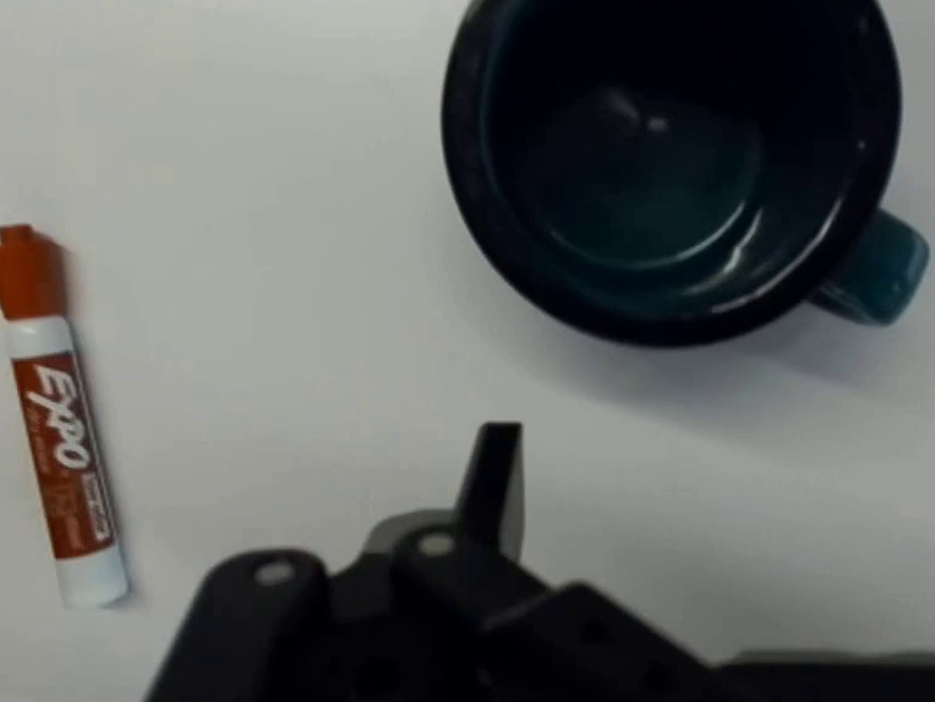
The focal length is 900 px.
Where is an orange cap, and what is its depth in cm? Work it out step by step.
Pixel: (22, 257)
Opposite edges: (18, 224), (28, 318)
Span in the image = sqrt((28 - 18)^2 + (318 - 224)^2) = 95 px
Physical span ≈ 2.8 cm
Depth = focal length * physical span / span in the image = 900 * 2.8 / 95 = 26.5 cm
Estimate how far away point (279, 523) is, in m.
0.295
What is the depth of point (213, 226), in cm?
28.0
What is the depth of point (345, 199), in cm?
28.2
